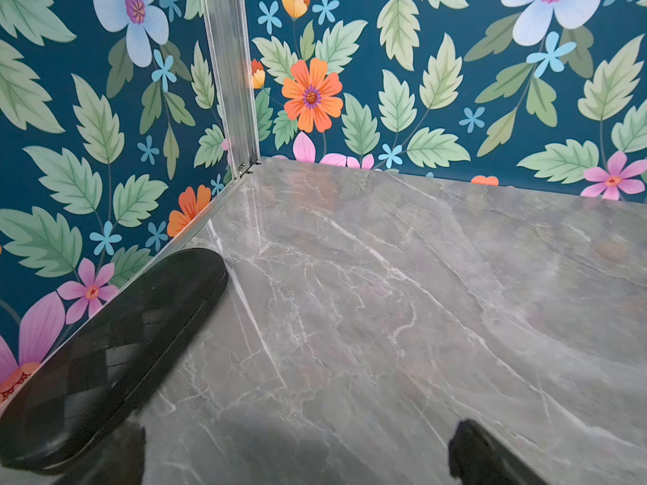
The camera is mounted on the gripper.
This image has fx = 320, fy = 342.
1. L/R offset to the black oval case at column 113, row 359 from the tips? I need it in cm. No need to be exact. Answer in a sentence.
I need to move sideways to line up with the black oval case at column 113, row 359, and the move is 11cm left.
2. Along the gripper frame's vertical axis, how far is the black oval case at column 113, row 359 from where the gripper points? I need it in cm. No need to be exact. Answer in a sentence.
The TCP, moving up or down in the gripper's frame to center on the black oval case at column 113, row 359, needs to go 4cm down.
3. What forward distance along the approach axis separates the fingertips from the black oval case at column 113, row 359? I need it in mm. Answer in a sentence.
The remaining forward travel before the fingers are even with the black oval case at column 113, row 359 is 72mm.
